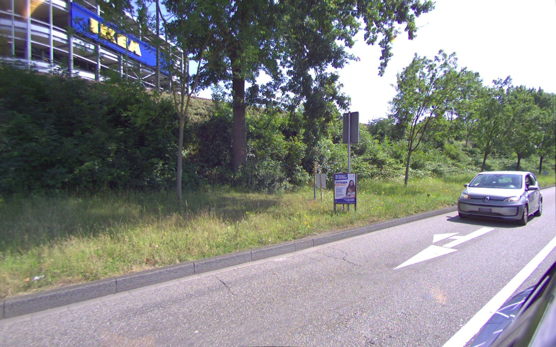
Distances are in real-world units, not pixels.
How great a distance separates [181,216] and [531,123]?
30322 mm

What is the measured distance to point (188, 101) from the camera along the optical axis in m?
8.24

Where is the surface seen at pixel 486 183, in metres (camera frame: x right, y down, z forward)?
(7.40, 0.46, 10.05)

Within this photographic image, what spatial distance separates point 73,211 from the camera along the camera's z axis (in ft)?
21.7

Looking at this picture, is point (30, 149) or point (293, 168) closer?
point (30, 149)

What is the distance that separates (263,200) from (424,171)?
676 inches

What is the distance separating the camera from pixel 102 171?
8.76 metres

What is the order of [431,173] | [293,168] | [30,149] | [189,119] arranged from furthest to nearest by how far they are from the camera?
[431,173] > [189,119] > [293,168] > [30,149]

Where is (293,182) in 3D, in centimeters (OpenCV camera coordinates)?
(99, 63, 1515)

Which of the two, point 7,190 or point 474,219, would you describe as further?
point 474,219

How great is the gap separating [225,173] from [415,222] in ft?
27.4

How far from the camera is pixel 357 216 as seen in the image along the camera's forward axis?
7724mm

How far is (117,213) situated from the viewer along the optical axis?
6.82m

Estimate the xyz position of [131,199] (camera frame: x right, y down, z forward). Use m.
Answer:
(-4.32, 0.85, 8.68)

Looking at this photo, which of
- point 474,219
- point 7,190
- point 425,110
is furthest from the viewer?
point 425,110

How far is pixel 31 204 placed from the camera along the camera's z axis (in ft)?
22.4

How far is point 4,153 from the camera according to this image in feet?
24.7

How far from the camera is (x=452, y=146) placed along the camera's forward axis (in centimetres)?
3102

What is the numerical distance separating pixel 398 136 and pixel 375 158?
10052mm

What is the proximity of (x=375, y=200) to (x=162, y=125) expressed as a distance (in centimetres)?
1015

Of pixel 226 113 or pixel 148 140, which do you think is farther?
pixel 226 113

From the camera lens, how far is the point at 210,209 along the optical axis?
8266mm

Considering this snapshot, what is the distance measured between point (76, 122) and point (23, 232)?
316 inches
